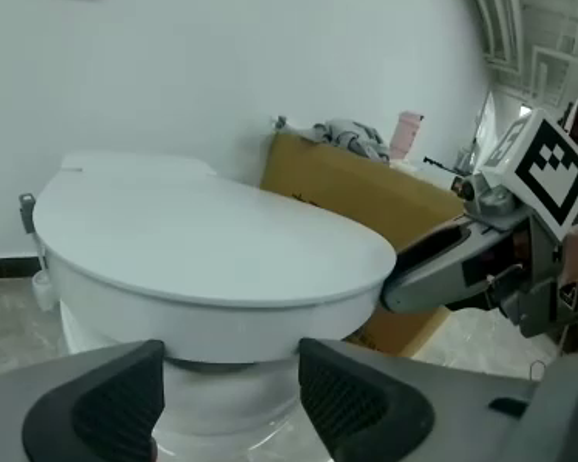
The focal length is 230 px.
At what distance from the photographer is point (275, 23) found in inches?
27.46

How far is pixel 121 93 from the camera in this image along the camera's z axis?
50.9 centimetres

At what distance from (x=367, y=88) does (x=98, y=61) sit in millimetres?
1245

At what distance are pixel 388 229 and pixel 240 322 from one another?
2.018ft

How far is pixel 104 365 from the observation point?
1.82 inches

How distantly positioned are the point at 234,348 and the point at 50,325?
2.667ft

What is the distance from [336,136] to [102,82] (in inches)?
28.94

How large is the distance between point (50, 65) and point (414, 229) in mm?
1062

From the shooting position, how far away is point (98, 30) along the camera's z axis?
0.37 m

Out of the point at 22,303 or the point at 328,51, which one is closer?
the point at 22,303

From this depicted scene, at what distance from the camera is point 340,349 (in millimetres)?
78

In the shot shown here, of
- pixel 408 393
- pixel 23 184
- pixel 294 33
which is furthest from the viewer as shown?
pixel 294 33

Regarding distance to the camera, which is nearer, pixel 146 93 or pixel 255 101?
pixel 146 93

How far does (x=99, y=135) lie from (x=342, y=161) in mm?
753

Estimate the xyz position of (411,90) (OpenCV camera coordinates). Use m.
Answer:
(0.901, -0.963, 1.467)

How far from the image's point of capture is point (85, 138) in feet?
1.63

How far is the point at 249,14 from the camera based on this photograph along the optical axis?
62.4cm

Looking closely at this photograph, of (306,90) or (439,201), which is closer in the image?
(439,201)

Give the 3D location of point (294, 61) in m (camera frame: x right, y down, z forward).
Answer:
(0.051, -0.679, 0.825)

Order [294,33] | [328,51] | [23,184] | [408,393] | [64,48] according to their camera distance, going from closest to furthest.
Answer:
[408,393], [64,48], [23,184], [294,33], [328,51]

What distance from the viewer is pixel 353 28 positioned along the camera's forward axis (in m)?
0.92

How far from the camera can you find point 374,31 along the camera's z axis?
100.7 centimetres

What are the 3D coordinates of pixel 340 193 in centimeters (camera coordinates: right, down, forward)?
(16.1, -11.4, 72.7)
